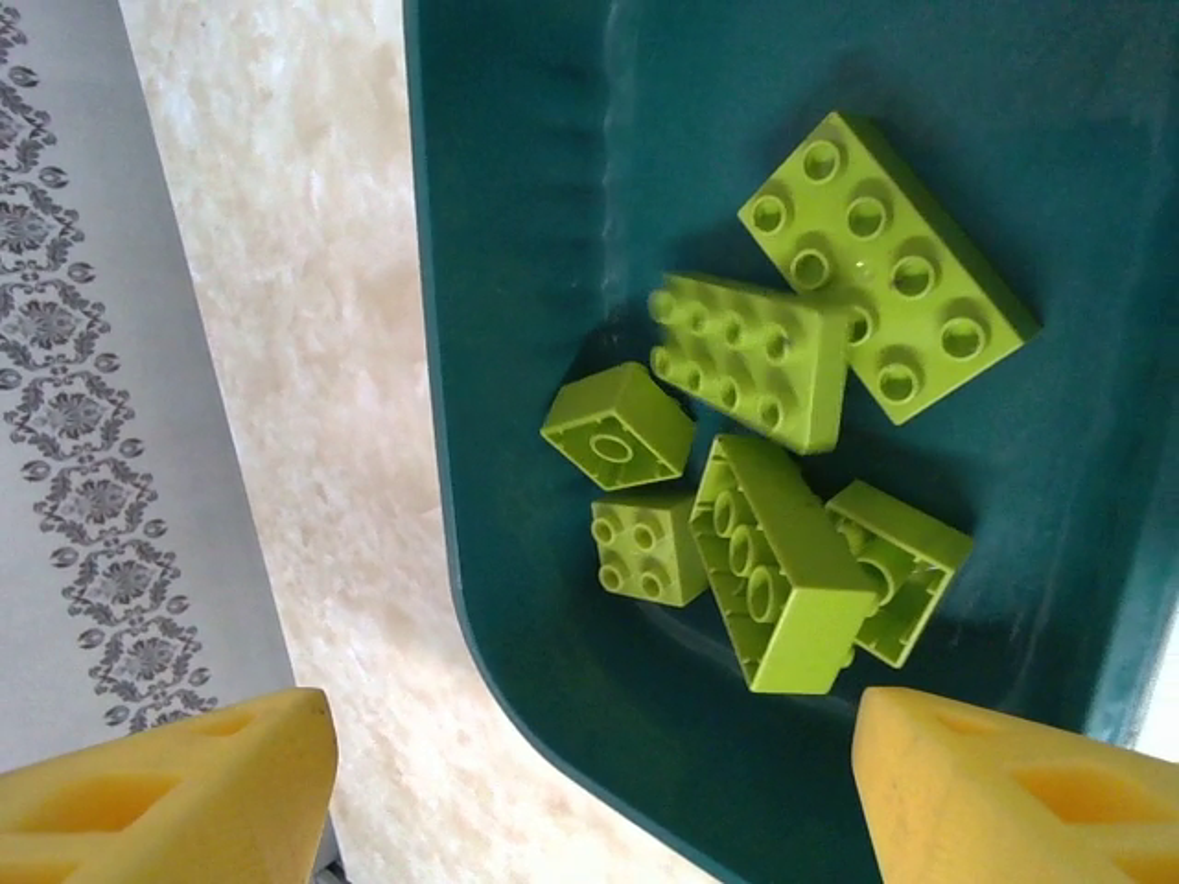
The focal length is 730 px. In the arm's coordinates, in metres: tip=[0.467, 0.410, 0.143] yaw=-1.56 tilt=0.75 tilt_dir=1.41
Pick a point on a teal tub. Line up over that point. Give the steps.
Teal tub: at (535, 186)
Going straight down, the gripper lands at: (930, 470)
Gap right in the image ≈ -0.105 m
Gap up in the image ≈ 0.067 m
Image right, in the arm's axes = (cos(yaw), sin(yaw)) = (cos(-1.56), sin(-1.56)) = (0.011, -1.000)
Image up, in the arm's axes = (-sin(yaw), cos(yaw)) = (1.000, 0.011)
Move = gap right × image right + gap up × image up = -0.105 × (0.011, -1.000) + 0.067 × (1.000, 0.011) = (0.066, 0.106) m
Target = tip + move = (0.467, 0.410) + (0.066, 0.106) = (0.533, 0.516) m
Distance to move = √(0.066² + 0.106²) = 0.125 m
Lined up before the move (within 0.02 m)? 0.125 ≥ 0.02, so no
